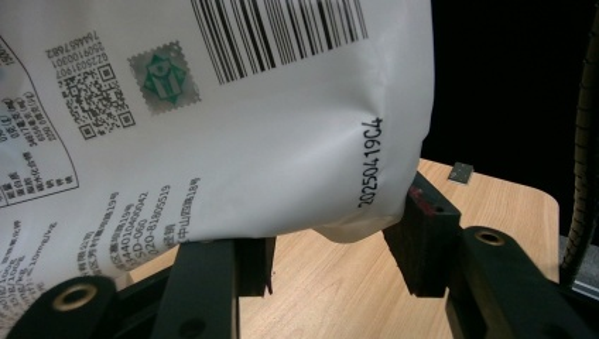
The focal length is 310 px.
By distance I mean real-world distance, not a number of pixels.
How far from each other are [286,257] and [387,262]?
3.21 inches

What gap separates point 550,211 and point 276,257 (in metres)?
0.265

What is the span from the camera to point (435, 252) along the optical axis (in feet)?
0.240

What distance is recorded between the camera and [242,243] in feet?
0.232

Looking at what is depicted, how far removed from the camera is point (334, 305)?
0.692 feet

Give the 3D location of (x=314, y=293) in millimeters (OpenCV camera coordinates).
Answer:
(10, 89, 220)

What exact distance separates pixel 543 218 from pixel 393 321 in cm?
19.3

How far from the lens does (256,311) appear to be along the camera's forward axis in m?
0.208

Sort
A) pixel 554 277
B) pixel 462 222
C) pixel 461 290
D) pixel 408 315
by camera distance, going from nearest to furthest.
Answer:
1. pixel 461 290
2. pixel 408 315
3. pixel 554 277
4. pixel 462 222

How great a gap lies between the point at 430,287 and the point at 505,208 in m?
0.277

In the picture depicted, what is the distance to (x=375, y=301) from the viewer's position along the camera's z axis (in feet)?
0.700

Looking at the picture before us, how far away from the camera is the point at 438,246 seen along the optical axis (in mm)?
73

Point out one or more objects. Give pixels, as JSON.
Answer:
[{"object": "pouch", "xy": [212, 120]}]

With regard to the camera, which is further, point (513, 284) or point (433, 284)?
point (433, 284)

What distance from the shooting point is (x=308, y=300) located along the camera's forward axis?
215 millimetres

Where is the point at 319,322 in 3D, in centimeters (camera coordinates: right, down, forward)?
(1.3, 10.0, 20.0)

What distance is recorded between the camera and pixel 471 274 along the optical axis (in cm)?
6.5

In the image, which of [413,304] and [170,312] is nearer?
[170,312]
